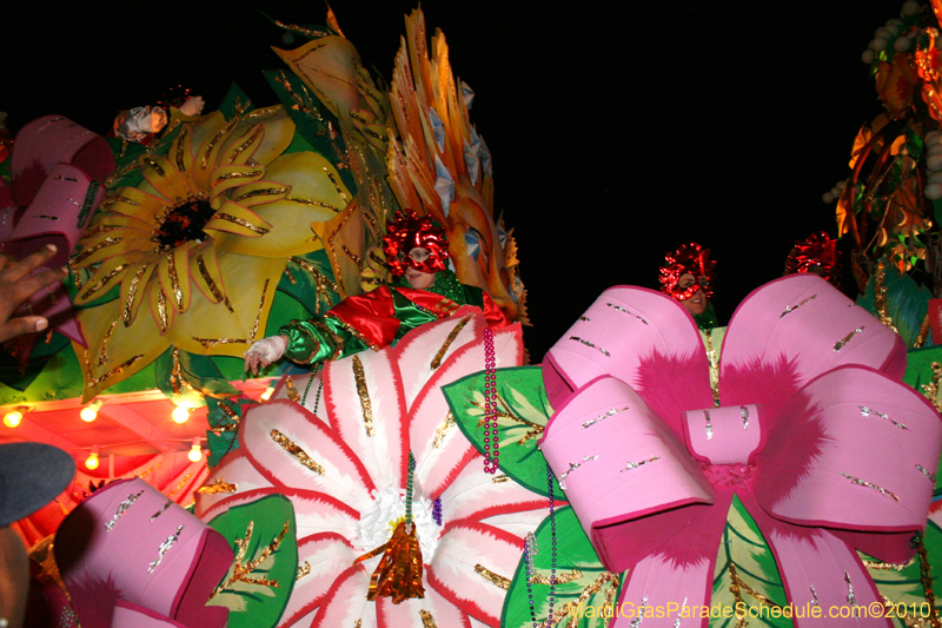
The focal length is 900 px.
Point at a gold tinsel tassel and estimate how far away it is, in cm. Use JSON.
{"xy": [397, 567], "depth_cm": 279.5}
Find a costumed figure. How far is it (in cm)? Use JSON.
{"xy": [382, 304], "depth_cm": 355.5}
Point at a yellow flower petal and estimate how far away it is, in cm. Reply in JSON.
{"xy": [224, 322], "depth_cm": 391.9}
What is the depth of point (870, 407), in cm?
241.3
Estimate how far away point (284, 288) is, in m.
3.99
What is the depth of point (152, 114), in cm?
507.7
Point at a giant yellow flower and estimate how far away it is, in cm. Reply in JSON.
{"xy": [199, 243], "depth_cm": 416.3}
